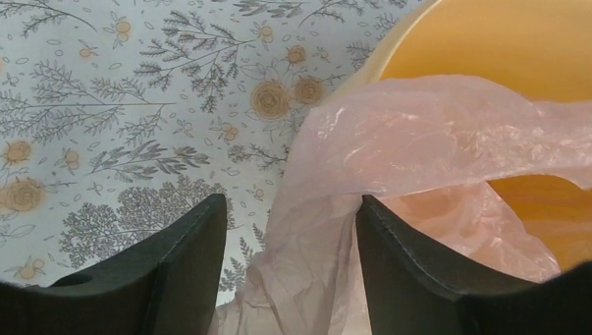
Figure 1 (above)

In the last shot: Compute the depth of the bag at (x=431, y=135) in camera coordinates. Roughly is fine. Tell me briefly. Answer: About 163 millimeters from the camera.
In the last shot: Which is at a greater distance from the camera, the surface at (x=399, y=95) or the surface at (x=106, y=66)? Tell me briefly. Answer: The surface at (x=106, y=66) is more distant.
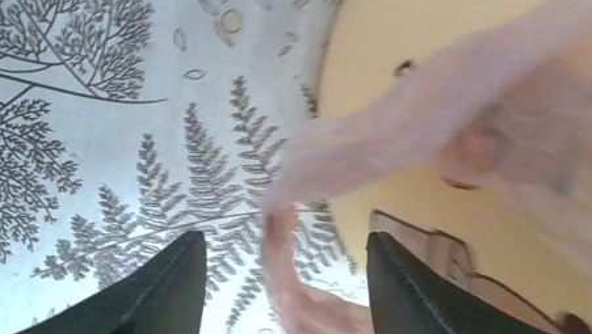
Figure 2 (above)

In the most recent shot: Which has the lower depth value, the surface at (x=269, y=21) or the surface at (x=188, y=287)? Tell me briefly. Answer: I'd say the surface at (x=188, y=287).
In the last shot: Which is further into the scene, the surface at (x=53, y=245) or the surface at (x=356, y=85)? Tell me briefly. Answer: The surface at (x=356, y=85) is farther.
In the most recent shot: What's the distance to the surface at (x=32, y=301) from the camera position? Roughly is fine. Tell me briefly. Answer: Its depth is about 170 millimeters.
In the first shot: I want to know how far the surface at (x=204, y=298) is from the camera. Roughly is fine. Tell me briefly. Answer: Maybe 111 millimeters.
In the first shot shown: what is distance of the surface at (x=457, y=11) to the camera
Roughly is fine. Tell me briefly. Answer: Close to 212 millimeters.
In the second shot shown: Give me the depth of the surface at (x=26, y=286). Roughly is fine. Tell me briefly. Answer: I'd estimate 168 millimeters.
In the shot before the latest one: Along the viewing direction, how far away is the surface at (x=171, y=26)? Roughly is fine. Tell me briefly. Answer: The surface at (x=171, y=26) sits about 404 millimeters away.
